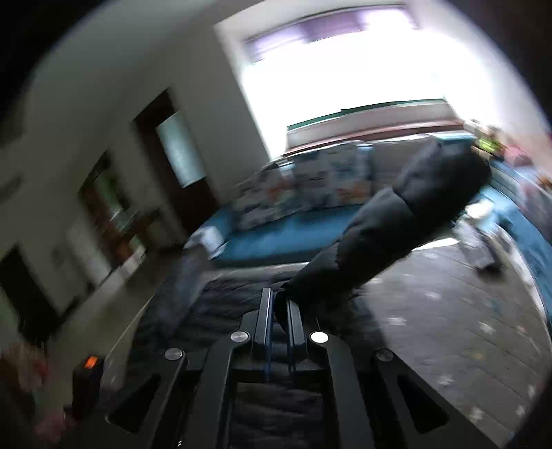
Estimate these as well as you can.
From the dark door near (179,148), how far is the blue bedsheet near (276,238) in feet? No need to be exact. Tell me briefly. Approximately 5 ft.
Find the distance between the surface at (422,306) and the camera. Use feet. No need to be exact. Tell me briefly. I'd say 1 ft.
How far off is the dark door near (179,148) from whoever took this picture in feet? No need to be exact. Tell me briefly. The depth is 7 ft.
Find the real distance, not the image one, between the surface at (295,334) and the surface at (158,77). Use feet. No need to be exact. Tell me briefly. That's roughly 9 ft.
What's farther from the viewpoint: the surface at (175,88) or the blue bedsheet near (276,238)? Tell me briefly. The surface at (175,88) is the more distant one.
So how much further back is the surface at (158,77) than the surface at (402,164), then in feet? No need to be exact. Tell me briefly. 1 ft, approximately.
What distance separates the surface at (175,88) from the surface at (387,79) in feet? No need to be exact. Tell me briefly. About 7 ft apart.
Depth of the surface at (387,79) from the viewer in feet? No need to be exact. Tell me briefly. Around 5 ft.
